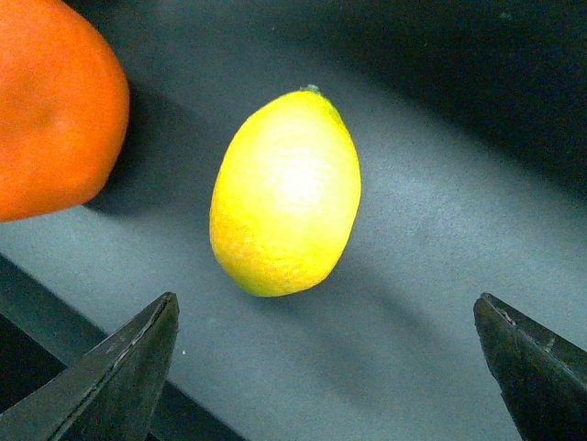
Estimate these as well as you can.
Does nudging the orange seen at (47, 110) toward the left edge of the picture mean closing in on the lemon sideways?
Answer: No
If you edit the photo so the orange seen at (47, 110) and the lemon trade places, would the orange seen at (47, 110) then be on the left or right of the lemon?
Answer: Right
